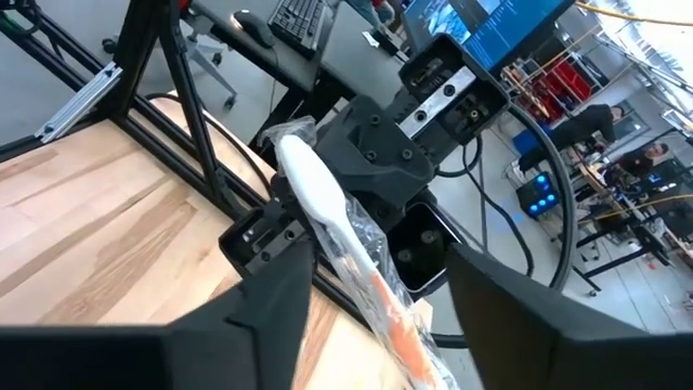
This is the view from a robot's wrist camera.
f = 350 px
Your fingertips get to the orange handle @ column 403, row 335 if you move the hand 1.0 cm right, 3.6 cm down and 0.5 cm forward.
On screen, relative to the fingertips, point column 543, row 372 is lower.
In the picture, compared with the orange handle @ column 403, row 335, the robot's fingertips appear higher.
